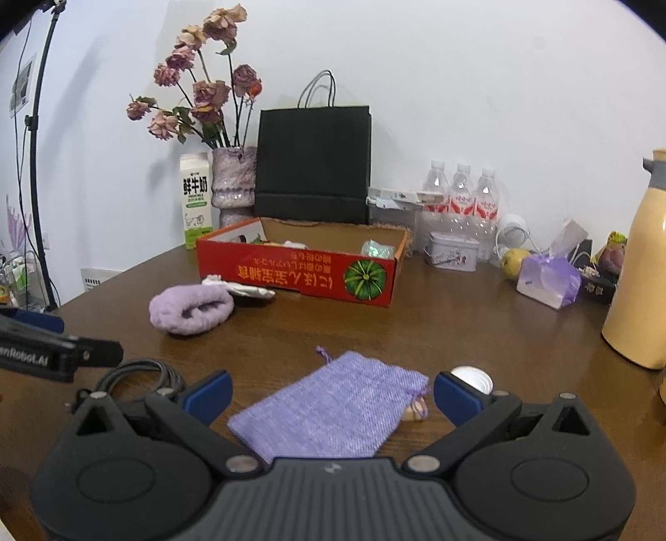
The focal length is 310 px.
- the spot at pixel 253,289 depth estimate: 38.8 centimeters
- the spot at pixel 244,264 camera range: 46.0 centimeters
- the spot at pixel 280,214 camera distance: 66.5 centimeters
